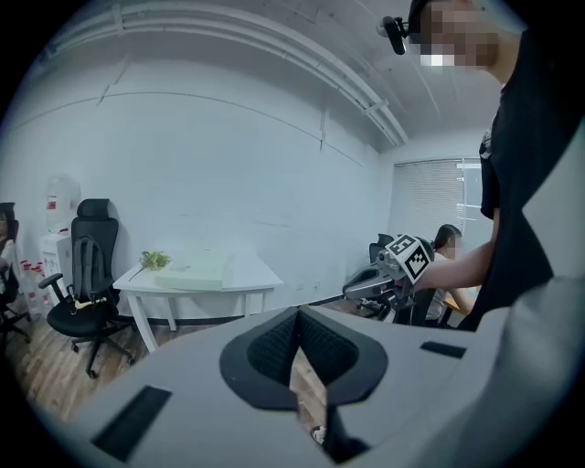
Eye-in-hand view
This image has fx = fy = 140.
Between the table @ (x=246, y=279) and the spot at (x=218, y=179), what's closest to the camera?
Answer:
Closer: the table @ (x=246, y=279)
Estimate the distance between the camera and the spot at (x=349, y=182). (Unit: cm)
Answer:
About 179.8 cm from the camera.
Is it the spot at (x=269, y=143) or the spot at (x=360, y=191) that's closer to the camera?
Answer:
The spot at (x=269, y=143) sits closer.
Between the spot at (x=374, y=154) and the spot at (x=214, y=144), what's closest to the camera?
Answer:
The spot at (x=214, y=144) is in front.
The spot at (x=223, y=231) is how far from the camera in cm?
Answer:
110.7 cm or so.
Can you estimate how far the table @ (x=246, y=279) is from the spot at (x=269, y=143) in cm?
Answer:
Approximately 121.0 cm.
